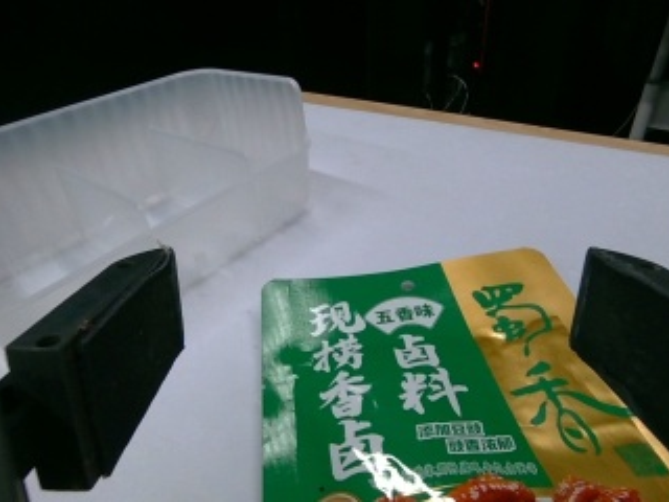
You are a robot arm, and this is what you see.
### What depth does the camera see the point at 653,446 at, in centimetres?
16.8 cm

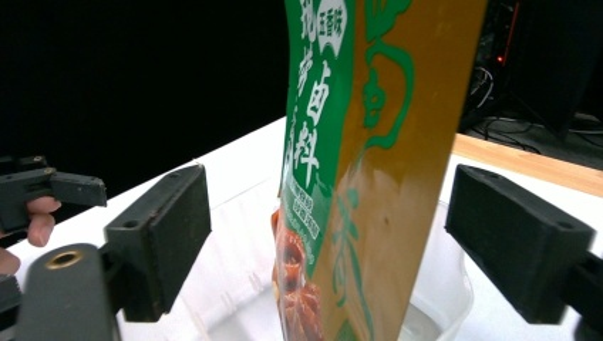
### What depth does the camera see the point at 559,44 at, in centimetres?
127.5 cm

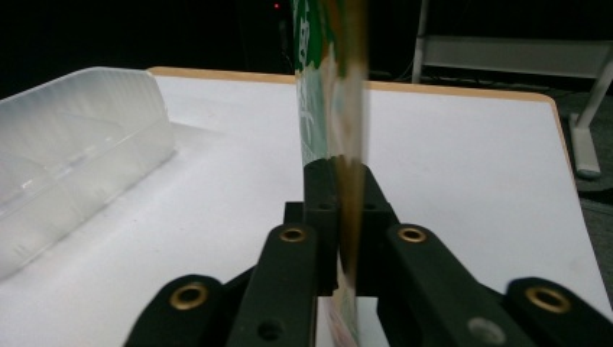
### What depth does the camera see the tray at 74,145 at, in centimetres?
38.5 cm

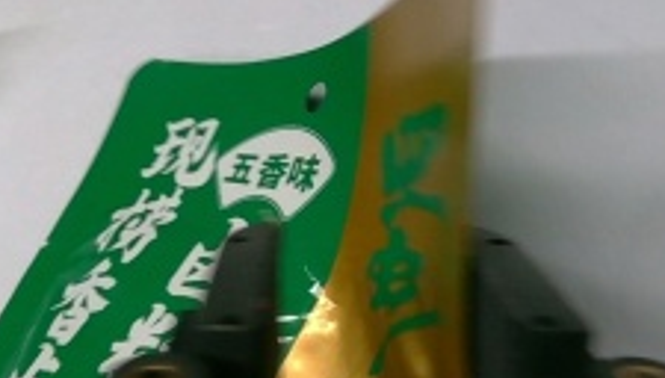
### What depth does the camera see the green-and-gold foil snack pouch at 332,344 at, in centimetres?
10.2 cm

